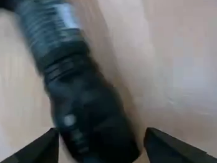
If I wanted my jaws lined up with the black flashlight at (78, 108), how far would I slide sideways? left 0.013 metres
